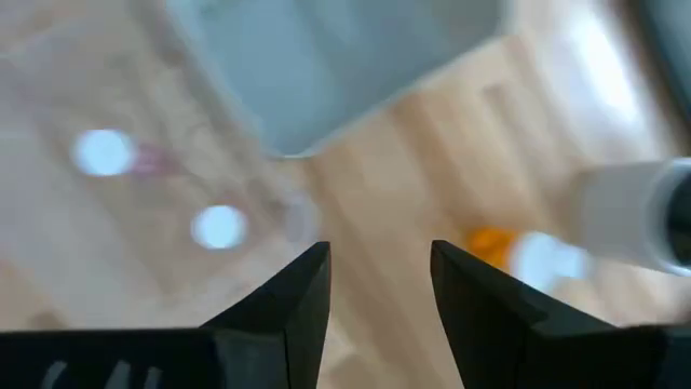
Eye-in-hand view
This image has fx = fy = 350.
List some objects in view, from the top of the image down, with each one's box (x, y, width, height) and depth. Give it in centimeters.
- clear plastic container: [0, 0, 316, 327]; 25.4 cm
- white bottle cap: [72, 130, 64, 46]; 19.3 cm
- white mug: [577, 159, 114, 117]; 30.4 cm
- white bottle cap: [191, 205, 56, 45]; 25.9 cm
- white bottle cap: [510, 232, 82, 61]; 26.4 cm

